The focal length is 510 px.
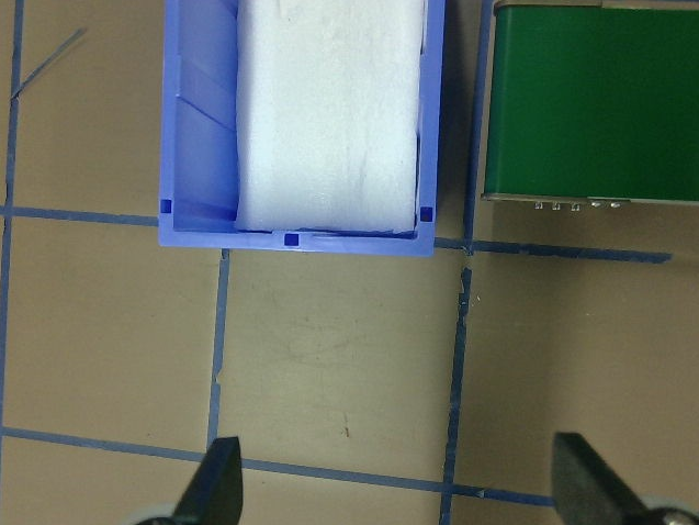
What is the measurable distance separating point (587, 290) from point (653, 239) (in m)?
0.074

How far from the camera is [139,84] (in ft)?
1.695

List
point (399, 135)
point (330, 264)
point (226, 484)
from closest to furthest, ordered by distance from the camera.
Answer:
point (226, 484)
point (399, 135)
point (330, 264)

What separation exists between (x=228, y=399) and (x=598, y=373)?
14.17 inches

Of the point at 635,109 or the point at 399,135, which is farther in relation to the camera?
the point at 399,135

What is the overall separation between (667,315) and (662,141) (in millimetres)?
169

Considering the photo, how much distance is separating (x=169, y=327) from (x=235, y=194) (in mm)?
155

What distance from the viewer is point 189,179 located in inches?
15.54

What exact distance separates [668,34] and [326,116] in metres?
0.282

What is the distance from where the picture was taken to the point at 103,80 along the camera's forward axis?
0.521 m

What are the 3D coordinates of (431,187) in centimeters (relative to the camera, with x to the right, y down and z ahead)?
(5.7, -5.2, 35.1)

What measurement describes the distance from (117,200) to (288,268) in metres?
0.190

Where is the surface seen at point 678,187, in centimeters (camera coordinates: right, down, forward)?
(25.6, -5.8, 39.3)

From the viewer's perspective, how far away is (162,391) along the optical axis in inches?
20.66

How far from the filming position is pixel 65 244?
532 millimetres

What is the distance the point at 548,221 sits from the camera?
475mm

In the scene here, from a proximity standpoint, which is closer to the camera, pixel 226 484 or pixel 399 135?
pixel 226 484

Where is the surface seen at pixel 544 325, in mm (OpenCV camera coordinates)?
(184, 60, 479)

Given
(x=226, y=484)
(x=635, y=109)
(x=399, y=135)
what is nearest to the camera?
(x=226, y=484)

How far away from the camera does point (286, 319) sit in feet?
1.663

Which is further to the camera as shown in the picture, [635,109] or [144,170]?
[144,170]

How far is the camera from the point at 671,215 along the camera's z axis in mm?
463

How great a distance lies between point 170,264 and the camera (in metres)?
0.519
